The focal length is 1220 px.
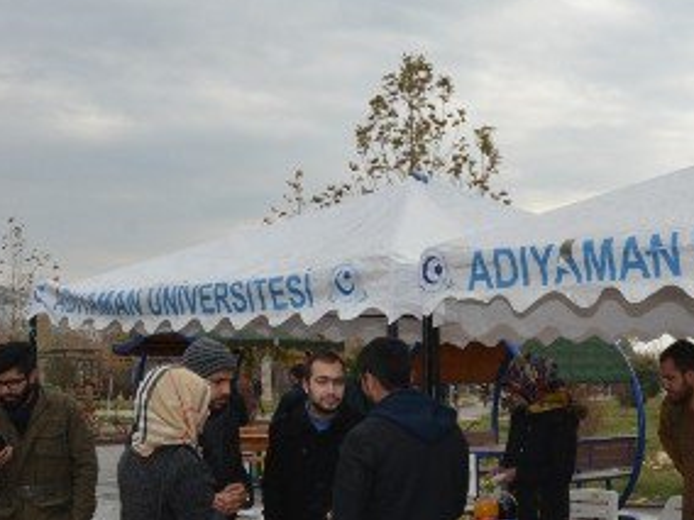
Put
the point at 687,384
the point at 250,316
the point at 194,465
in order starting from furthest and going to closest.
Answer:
1. the point at 250,316
2. the point at 687,384
3. the point at 194,465

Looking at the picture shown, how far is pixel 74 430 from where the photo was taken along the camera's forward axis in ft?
19.1

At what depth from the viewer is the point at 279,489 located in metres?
4.90

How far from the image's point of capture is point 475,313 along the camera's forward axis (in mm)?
6714

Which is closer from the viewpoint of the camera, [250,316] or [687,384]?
[687,384]

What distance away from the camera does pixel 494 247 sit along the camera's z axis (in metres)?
5.01

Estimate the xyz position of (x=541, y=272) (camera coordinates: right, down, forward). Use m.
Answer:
(0.76, 0.05, 4.76)

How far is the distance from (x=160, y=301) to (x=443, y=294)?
2604 mm

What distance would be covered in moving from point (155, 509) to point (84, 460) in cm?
170

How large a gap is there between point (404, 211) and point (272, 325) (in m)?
0.95

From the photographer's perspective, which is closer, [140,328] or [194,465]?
[194,465]

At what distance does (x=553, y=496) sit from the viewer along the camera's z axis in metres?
6.54

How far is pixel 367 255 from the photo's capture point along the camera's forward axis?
5864 millimetres

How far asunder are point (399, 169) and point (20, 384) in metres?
15.8

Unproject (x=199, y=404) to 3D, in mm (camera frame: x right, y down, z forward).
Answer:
(-500, 498, 4268)

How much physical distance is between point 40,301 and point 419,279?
433 cm

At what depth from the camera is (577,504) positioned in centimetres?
777

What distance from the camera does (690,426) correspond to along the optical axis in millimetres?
5425

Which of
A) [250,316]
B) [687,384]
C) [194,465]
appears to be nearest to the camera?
[194,465]

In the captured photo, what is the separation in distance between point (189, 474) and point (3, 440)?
186 centimetres

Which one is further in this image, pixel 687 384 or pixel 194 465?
pixel 687 384

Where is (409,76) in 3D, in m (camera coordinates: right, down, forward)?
(1.08, -3.09, 21.02)

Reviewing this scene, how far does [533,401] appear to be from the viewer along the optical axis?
6.61m
